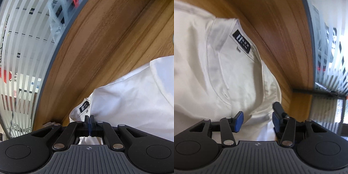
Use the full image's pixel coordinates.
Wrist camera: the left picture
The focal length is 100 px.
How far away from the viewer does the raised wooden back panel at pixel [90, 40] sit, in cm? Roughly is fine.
I'd estimate 22 cm.
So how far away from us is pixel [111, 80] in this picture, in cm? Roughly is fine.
It's about 22 cm away.
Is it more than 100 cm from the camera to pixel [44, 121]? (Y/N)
N
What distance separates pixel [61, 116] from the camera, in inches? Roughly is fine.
Somewhere near 17 in.
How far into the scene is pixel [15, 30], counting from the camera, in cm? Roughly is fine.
Somewhere near 17 cm.
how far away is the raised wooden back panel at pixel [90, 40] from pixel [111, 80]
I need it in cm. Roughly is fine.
About 11 cm apart.
